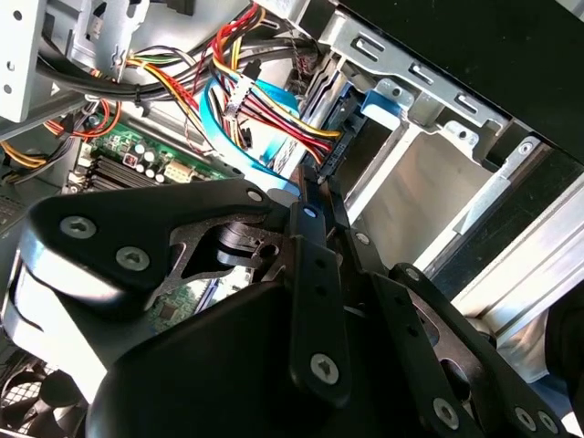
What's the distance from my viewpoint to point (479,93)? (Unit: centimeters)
13.2 centimeters
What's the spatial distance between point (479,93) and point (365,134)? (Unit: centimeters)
4.8 centimeters
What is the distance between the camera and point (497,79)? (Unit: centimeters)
13.0 centimeters
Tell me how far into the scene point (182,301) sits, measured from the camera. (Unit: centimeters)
39.7 centimeters
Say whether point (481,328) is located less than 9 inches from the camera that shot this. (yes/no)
no
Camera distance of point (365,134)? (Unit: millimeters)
163 millimeters
